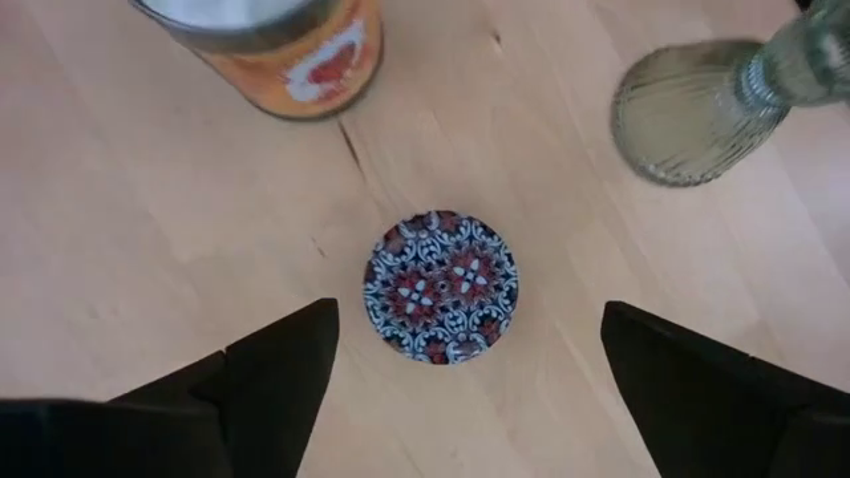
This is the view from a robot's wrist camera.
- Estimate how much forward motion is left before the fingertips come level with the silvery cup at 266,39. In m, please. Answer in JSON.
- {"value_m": 0.041}
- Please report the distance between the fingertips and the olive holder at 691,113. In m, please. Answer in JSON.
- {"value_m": 0.147}
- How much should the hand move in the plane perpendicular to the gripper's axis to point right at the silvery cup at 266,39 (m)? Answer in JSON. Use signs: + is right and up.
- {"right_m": -0.058, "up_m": 0.069}
